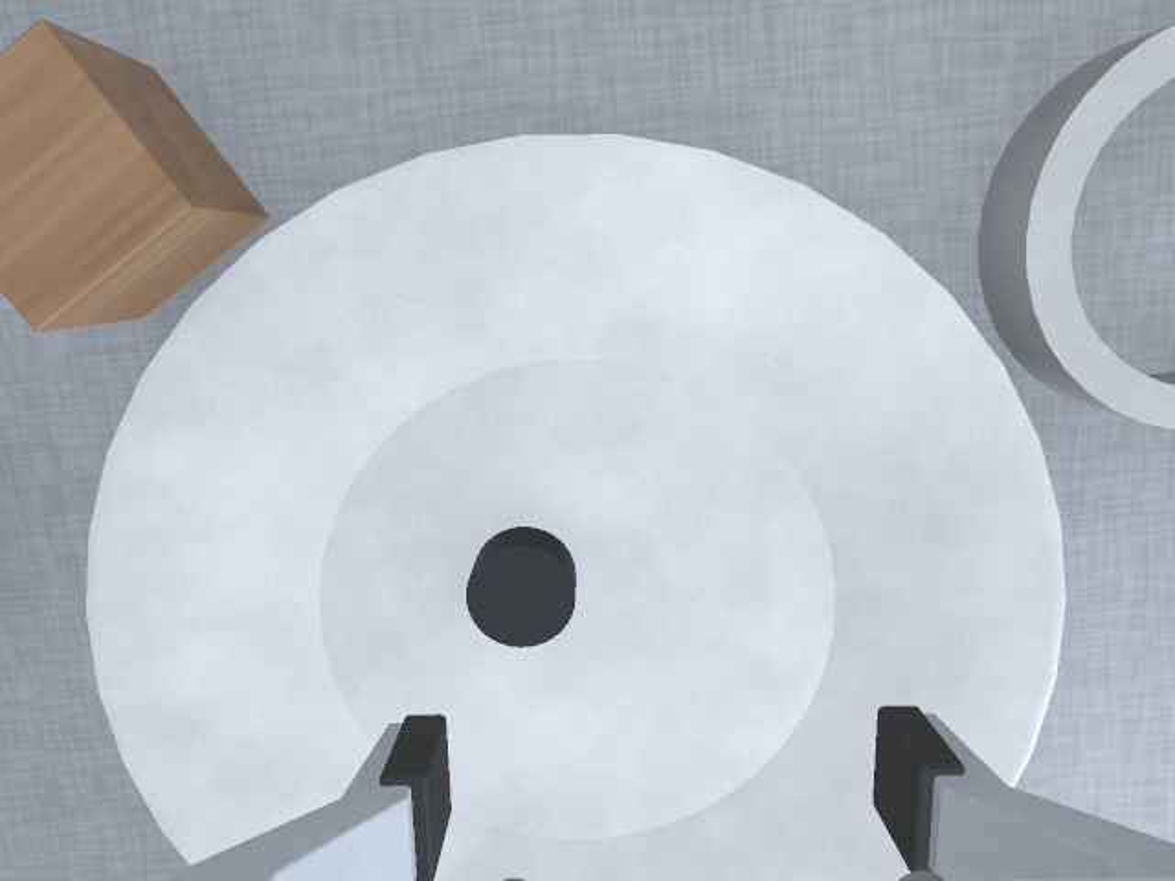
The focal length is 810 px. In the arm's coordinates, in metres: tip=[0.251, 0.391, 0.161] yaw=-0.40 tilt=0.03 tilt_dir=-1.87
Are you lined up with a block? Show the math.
Block: pixel (103, 186)
Spot straight below the gripper: (625, 529)
Error right in the picture ≈ -0.109 m
Error up in the picture ≈ 0.091 m
Picture right, in the arm's axes = (cos(yaw), sin(yaw)) = (cos(-0.40), sin(-0.40)) = (0.921, -0.389)
Picture up, in the arm's axes = (-sin(yaw), cos(yaw)) = (0.389, 0.921)
Move = error right * picture right + error up * picture up = -0.109 * (0.921, -0.389) + 0.091 * (0.389, 0.921) = (-0.065, 0.126) m
New position = tip + move = (0.251, 0.391) + (-0.065, 0.126) = (0.186, 0.517) m
Length of the move = sqrt((-0.065)^2 + 0.126^2) = 0.142 m
Lined up (within 0.02 m)? 0.142 >= 0.02, so no
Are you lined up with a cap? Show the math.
Cap: pixel (522, 588)
Spot straight below the gripper: (625, 529)
Error right in the picture ≈ -0.028 m
Error up in the picture ≈ -0.010 m
Picture right, in the arm's axes = (cos(yaw), sin(yaw)) = (cos(-0.40), sin(-0.40)) = (0.921, -0.389)
Picture up, in the arm's axes = (-sin(yaw), cos(yaw)) = (0.389, 0.921)
Move = error right * picture right + error up * picture up = -0.028 * (0.921, -0.389) + (-0.010) * (0.389, 0.921) = (-0.030, 0.002) m
New position = tip + move = (0.251, 0.391) + (-0.030, 0.002) = (0.221, 0.393) m
Length of the move = sqrt((-0.030)^2 + 0.002^2) = 0.030 m
Lined up (within 0.02 m)? 0.030 >= 0.02, so no
